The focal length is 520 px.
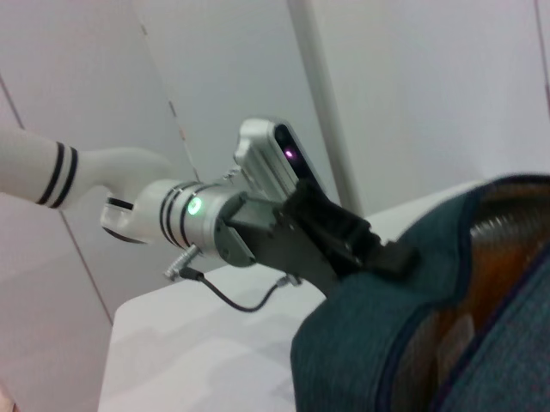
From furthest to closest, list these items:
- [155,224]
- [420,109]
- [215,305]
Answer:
[420,109]
[215,305]
[155,224]

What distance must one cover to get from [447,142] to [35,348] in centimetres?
135.2

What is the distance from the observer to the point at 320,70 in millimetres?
1324

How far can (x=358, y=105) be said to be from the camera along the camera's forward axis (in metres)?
1.17

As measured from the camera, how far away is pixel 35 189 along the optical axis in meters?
0.44

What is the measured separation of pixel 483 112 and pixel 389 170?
1.285ft

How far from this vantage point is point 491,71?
0.70 meters

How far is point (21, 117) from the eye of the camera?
1390 mm

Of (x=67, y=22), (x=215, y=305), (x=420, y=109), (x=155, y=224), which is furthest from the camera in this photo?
(x=67, y=22)

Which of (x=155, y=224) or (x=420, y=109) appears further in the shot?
(x=420, y=109)

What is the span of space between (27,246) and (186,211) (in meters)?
1.25

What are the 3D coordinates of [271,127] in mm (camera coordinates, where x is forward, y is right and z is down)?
(434, -8, -68)

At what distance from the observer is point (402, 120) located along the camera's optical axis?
3.247 ft

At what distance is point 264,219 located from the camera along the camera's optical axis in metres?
0.34

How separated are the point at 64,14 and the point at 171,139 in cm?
41.1

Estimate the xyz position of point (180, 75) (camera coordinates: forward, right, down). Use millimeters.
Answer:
(1419, -274, -362)

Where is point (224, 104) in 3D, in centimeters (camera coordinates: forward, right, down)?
(144.6, -15.6, -28.9)

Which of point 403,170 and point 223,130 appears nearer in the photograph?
point 403,170

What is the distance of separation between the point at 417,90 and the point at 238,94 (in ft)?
2.13

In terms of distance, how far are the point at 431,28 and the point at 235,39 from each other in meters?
0.71

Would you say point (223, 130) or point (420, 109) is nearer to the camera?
point (420, 109)

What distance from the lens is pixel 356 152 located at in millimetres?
1296

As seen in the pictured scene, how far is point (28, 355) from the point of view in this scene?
1585 mm
